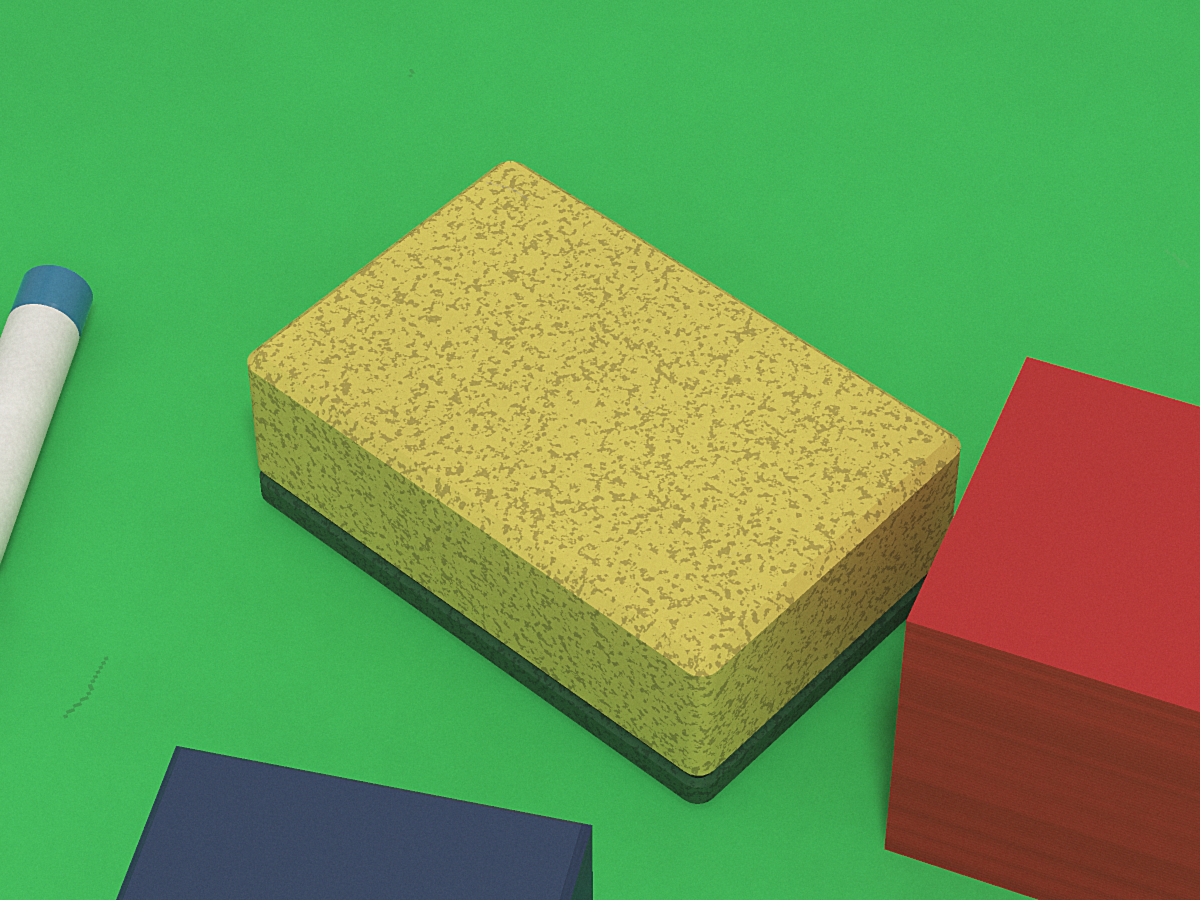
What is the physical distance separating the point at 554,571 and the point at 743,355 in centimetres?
5.1

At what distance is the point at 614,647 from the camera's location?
531 millimetres

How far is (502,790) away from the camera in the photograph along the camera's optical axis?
0.546 m

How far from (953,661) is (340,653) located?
10.8 cm

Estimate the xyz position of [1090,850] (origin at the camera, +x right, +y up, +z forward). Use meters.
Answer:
(0.070, -0.057, 0.519)

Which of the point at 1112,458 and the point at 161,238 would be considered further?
the point at 161,238

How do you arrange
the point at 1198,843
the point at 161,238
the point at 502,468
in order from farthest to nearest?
the point at 161,238 → the point at 502,468 → the point at 1198,843

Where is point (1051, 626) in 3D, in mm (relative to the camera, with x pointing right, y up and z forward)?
(61, -24, 498)

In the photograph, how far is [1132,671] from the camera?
0.493 m

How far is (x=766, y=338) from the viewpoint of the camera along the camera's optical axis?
1.841 ft

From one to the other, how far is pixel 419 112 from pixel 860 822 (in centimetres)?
16.9

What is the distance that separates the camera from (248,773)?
18.81 inches

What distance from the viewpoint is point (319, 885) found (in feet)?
1.529

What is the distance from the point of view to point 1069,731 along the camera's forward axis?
502 mm

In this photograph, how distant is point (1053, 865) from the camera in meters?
0.525

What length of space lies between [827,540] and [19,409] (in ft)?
0.444

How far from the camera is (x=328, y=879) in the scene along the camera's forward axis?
0.467 metres

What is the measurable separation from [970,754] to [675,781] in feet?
0.163

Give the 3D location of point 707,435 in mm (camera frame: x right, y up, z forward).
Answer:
(16, 2, 548)

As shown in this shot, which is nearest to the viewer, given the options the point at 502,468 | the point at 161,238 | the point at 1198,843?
the point at 1198,843

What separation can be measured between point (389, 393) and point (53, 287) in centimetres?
7.5

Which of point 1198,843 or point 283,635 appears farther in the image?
point 283,635

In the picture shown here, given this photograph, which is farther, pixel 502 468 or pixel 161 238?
pixel 161 238
